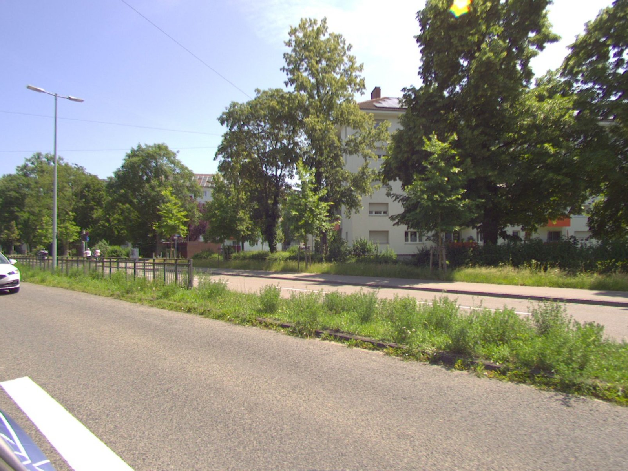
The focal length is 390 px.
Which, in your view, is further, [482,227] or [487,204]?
[482,227]

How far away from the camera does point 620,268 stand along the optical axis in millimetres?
15227

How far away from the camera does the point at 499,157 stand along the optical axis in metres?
18.9

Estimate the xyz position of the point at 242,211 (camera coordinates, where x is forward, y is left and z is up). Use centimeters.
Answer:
(3820, 691, 228)

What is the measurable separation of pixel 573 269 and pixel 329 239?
1635cm

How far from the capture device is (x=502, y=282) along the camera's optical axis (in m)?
14.4

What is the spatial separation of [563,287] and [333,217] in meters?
16.6

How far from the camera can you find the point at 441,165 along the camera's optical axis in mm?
16190

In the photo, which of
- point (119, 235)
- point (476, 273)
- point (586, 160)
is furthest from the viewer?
point (119, 235)

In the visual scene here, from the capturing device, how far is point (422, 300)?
10.9 m

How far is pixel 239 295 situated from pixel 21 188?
9043 centimetres

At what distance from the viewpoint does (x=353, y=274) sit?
62.8 feet

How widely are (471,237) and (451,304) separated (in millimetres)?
29741

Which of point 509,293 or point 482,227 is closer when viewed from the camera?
point 509,293

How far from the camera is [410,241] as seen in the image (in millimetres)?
38186

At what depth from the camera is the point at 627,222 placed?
22864 mm

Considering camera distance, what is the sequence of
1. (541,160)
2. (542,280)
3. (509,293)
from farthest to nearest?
(541,160)
(542,280)
(509,293)

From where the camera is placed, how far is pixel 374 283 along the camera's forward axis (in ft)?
51.7

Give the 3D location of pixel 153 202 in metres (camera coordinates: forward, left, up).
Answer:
(44.25, 18.00, 3.56)

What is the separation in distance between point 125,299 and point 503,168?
17.5m

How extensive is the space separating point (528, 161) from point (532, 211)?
17.9 feet

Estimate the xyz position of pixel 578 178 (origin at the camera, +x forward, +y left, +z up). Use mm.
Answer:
(17069, -11678, 2427)

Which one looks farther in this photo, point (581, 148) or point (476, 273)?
point (581, 148)
